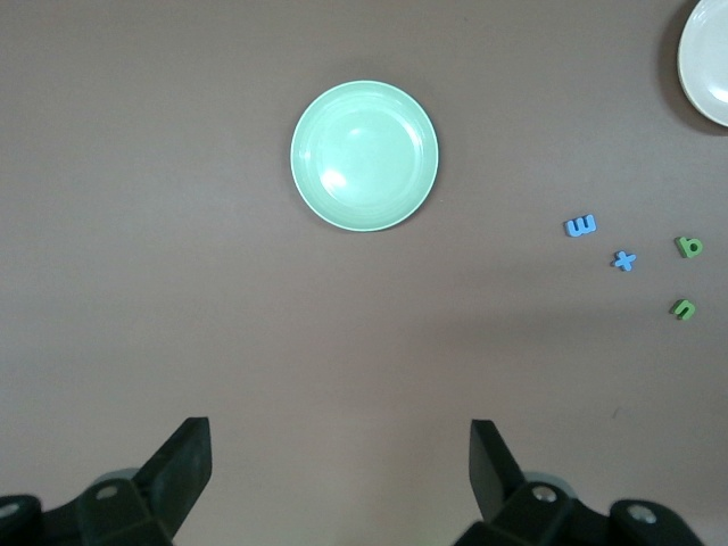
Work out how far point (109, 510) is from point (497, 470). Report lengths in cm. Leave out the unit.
9.5

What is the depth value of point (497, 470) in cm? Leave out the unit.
11.7

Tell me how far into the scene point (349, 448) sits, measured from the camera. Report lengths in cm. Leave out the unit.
67.2

